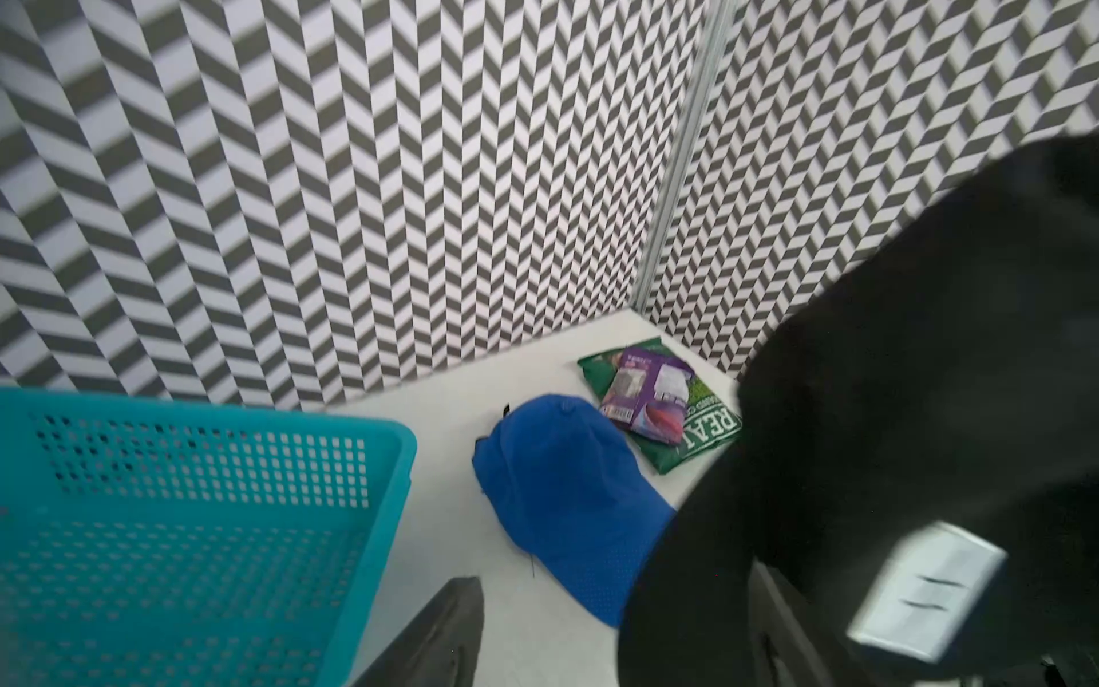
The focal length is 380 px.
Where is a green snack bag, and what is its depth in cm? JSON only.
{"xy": [711, 427], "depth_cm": 57.3}
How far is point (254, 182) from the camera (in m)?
0.365
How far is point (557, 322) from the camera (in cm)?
77.9
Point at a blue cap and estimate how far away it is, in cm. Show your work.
Location: (581, 511)
Edges: (530, 553), (628, 446)
Size in pixels = √((628 − 530)² + (553 − 446)²) = 145 px
Real size ≈ 16.0 cm
Distance = focal length × real size / size in pixels = 380 × 16.0 / 145 = 41.9 cm
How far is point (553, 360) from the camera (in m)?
0.691
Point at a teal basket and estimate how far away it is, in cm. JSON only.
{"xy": [200, 528], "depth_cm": 36.5}
